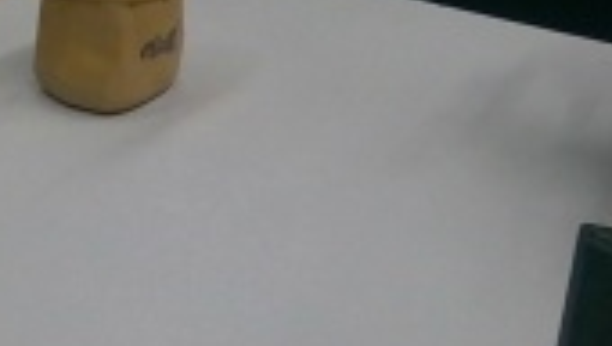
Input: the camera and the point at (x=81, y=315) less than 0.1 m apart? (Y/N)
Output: N
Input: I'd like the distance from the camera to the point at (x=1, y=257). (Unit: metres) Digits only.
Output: 0.29
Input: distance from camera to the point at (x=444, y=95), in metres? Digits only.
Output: 0.48
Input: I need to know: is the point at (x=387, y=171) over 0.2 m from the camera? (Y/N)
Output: Y
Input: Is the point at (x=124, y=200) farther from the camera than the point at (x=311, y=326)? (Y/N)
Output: Y
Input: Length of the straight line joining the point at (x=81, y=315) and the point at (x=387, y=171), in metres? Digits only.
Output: 0.18
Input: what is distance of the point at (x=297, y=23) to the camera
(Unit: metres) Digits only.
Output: 0.55
